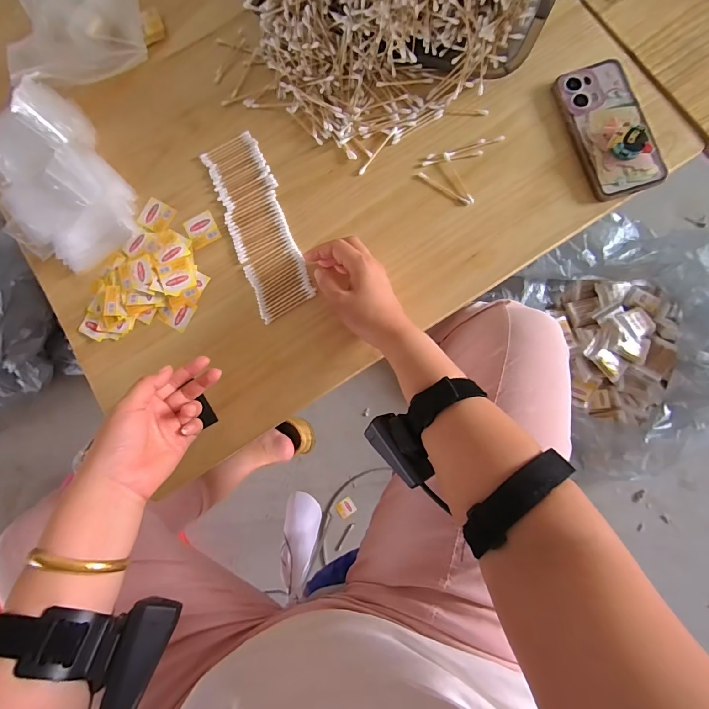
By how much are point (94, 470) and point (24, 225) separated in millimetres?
354

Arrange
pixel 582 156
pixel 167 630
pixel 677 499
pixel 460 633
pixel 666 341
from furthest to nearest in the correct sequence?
pixel 677 499 > pixel 666 341 > pixel 582 156 > pixel 460 633 > pixel 167 630

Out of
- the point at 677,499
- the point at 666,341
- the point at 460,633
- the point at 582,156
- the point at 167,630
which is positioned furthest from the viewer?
the point at 677,499

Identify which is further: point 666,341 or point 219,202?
point 666,341

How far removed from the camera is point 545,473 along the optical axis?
23.3 cm

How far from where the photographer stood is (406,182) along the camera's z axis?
1.459ft

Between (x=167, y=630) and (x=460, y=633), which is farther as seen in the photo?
(x=460, y=633)

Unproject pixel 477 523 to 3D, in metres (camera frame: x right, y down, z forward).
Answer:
(0.084, 0.116, 0.247)

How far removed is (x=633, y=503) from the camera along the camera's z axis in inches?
34.01

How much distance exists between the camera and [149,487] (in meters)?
0.313

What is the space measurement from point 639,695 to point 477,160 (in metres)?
0.477

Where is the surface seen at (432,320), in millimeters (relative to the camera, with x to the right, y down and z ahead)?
(90, -39, 418)

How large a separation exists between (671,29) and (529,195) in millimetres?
270

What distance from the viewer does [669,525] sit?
33.77 inches

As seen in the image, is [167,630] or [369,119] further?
[369,119]

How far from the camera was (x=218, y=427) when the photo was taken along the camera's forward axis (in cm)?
43.2

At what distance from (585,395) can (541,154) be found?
536 millimetres

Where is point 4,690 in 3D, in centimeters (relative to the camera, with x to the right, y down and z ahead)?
(-20.6, 19.7, 20.9)

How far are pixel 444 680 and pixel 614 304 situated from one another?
30.90 inches

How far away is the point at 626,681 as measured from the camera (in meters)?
0.155

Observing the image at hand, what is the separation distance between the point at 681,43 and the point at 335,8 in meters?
0.418

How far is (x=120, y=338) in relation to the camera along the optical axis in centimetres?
45.6

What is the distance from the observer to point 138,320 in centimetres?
45.4
